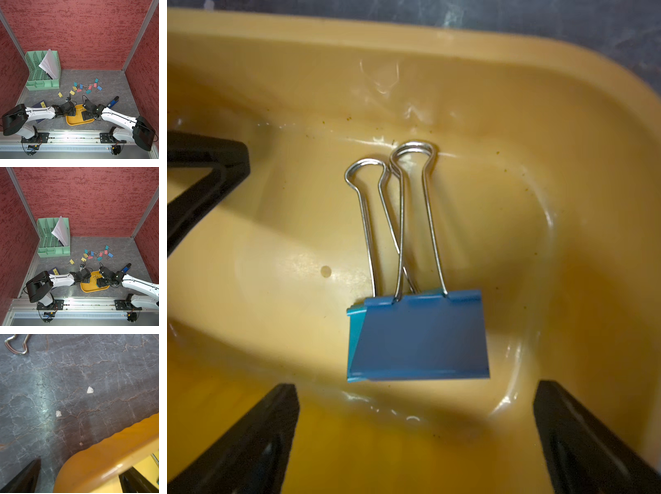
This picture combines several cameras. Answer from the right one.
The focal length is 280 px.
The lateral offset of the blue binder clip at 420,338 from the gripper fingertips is 0.003 m to the right.
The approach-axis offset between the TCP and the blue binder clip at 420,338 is 0.028 m.
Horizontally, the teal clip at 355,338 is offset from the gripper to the left.
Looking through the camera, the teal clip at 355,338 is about 0.131 m away.
